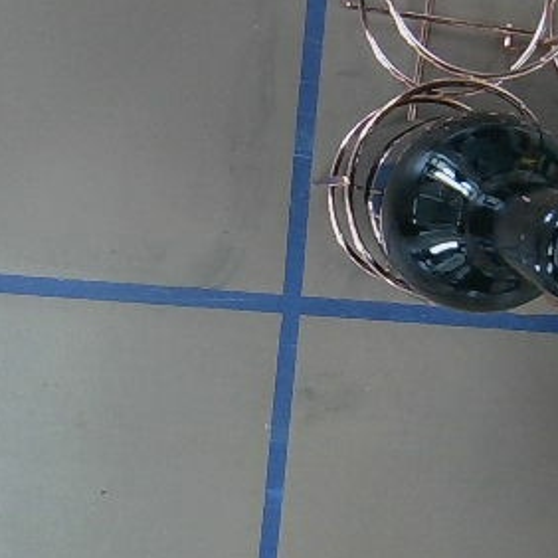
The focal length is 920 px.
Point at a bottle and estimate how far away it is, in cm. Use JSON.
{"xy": [489, 220], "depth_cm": 28.9}
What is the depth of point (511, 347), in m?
0.49
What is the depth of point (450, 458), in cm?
50.0
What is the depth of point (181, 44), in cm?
46.1
